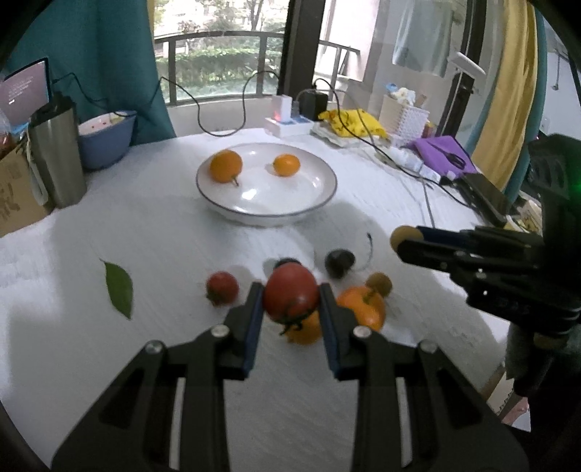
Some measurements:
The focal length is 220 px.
Query: Out of the point at (241,98) and the red tomato at (291,296), which is closer in?
Result: It looks like the red tomato at (291,296) is nearer.
Query: Find the distance between the red tomato at (291,296) and the green leaf at (119,289). Use centimeters.
Result: Best guess: 16.8 cm.
Query: What's the z-distance of the small tomato at (222,288) from the camera? Use centimeters.
Result: It's about 15.9 cm away.
